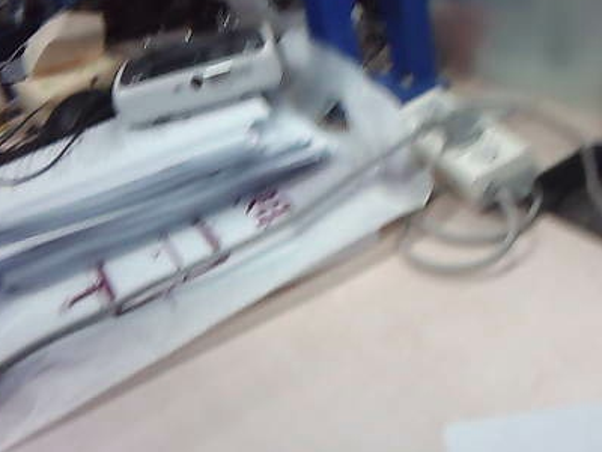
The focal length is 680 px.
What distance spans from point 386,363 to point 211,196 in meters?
0.24

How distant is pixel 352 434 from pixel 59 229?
1.092 feet

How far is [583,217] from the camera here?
0.52 metres

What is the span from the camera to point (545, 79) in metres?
0.70

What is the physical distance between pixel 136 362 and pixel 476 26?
0.52 metres

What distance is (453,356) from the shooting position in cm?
44.0

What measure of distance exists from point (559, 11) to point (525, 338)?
1.174 ft

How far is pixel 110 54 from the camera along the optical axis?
109.3 centimetres

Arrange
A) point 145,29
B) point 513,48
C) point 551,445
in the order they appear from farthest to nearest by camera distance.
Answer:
1. point 145,29
2. point 513,48
3. point 551,445

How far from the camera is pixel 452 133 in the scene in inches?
23.00

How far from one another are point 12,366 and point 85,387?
7.2cm

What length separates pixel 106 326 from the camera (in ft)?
1.78

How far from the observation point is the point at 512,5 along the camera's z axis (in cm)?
69.2

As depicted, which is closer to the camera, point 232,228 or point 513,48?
point 232,228

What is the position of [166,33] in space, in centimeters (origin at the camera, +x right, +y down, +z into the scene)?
(-21.5, -30.9, 114.0)

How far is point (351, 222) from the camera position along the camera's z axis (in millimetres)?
555

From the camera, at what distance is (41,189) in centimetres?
65.5

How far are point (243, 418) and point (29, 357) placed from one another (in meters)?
0.19

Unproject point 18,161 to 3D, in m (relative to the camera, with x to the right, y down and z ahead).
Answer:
(-0.288, -0.065, 0.742)

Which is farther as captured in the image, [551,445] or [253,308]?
[253,308]

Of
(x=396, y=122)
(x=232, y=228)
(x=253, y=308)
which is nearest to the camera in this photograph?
(x=253, y=308)

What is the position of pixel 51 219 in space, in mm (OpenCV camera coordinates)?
(-211, -5, 613)

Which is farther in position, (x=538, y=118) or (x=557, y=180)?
(x=538, y=118)
